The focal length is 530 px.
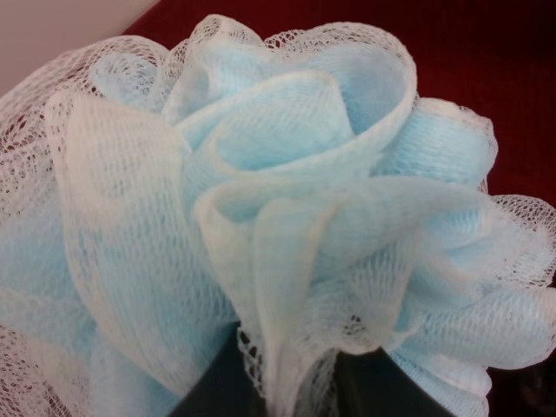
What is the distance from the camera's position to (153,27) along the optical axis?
0.977 feet

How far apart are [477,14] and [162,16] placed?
0.542ft

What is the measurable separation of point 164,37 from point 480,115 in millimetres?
172

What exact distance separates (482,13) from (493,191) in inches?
3.39

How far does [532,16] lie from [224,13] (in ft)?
0.51

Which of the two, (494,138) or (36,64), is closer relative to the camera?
(494,138)

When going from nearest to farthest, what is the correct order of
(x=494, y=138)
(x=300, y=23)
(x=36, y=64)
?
(x=494, y=138), (x=300, y=23), (x=36, y=64)

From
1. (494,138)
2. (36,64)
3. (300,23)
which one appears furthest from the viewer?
(36,64)

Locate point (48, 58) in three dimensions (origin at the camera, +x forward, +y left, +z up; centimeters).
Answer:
(31.3, 13.6, 8.8)

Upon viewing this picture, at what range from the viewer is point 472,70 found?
0.26m

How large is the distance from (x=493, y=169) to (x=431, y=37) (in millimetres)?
72

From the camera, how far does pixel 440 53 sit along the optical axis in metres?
0.26

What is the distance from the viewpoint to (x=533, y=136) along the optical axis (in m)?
0.25

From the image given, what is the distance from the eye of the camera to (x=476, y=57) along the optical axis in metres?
0.26

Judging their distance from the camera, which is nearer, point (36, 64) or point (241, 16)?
point (241, 16)

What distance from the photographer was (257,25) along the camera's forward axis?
11.15 inches

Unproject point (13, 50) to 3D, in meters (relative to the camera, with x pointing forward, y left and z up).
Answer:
(0.318, 0.159, 0.095)

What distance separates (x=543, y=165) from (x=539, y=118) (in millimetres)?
22

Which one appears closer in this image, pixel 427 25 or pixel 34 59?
pixel 427 25

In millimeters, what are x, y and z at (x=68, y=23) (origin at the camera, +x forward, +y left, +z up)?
(311, 124, 108)

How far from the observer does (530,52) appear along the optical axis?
25.1 cm

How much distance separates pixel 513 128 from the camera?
0.822 ft

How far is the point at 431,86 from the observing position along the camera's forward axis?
0.26 metres
